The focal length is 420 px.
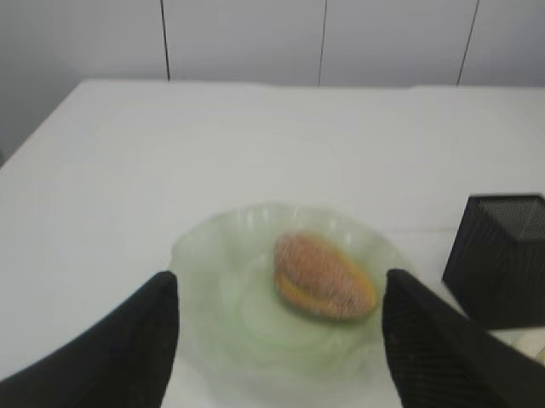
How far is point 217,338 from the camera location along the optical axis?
1.128 feet

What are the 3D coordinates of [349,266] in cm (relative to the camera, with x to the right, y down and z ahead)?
(6.7, 6.7, 36.5)

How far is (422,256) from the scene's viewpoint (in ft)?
1.541

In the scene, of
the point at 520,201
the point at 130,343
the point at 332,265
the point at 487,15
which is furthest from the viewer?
the point at 487,15

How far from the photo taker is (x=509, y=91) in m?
1.015

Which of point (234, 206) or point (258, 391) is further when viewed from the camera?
point (234, 206)

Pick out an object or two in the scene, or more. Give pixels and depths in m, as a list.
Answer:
- plate [222, 297]: 0.391 m

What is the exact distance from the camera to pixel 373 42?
1.075m

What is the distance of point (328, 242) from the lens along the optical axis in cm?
39.1

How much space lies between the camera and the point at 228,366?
0.336 meters

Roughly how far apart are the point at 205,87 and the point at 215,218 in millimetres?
616

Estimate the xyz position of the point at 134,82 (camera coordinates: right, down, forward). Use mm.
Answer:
(-319, -247, 968)

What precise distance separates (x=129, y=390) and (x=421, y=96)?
983mm

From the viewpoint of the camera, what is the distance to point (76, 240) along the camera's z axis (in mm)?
470

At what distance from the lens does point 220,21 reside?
1009mm

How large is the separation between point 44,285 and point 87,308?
57mm

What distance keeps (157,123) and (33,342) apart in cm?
48.8

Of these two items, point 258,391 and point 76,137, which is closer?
point 258,391
